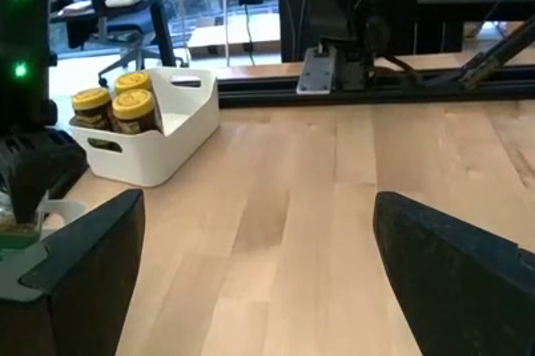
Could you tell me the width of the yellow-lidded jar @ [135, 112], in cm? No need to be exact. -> 5 cm
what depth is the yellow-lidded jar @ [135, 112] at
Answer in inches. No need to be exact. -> 20 in
